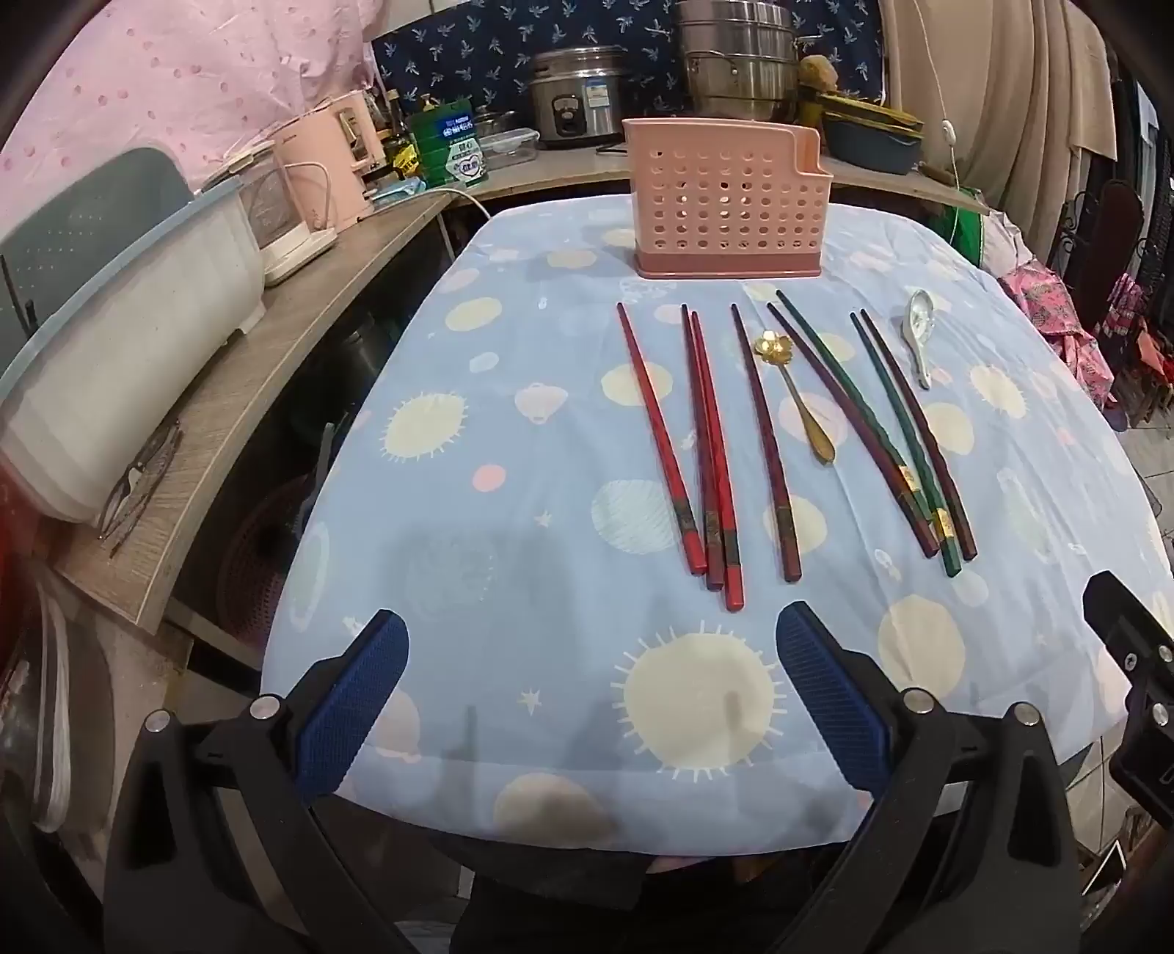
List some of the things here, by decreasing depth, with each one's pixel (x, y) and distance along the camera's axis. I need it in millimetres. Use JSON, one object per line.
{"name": "clear plastic container", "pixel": [502, 150], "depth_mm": 755}
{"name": "pink plastic basket", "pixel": [712, 197], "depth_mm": 314}
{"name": "white ceramic spoon", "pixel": [919, 321], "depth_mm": 301}
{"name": "gold spoon", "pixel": [775, 349], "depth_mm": 285}
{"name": "dark brown chopstick", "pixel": [781, 504], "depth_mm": 215}
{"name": "red chopstick", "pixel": [711, 525], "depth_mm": 213}
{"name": "dark brown chopstick", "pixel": [898, 486], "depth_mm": 208}
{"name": "red chopstick", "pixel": [695, 555], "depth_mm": 204}
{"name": "red chopstick", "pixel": [734, 594], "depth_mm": 189}
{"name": "dark brown chopstick", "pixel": [962, 528], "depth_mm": 185}
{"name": "green chopstick", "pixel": [950, 550], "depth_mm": 178}

